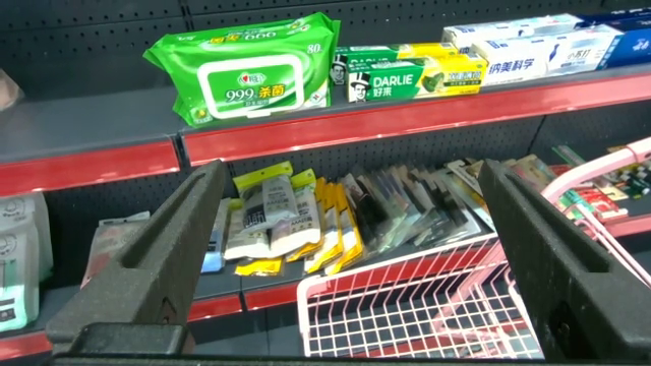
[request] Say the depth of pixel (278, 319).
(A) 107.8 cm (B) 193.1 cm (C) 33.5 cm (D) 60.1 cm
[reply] (A) 107.8 cm
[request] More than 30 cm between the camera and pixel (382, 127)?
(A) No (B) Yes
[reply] (B) Yes
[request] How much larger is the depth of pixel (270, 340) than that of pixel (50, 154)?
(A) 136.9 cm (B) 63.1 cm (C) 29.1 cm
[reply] (B) 63.1 cm
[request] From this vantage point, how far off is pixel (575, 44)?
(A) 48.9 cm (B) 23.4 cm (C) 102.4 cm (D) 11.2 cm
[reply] (A) 48.9 cm
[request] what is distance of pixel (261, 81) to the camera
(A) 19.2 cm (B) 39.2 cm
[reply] (B) 39.2 cm
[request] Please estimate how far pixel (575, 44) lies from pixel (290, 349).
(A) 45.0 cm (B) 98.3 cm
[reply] (B) 98.3 cm
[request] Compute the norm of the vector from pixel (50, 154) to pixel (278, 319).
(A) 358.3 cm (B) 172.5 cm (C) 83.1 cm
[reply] (C) 83.1 cm
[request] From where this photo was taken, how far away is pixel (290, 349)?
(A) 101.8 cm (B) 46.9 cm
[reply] (A) 101.8 cm
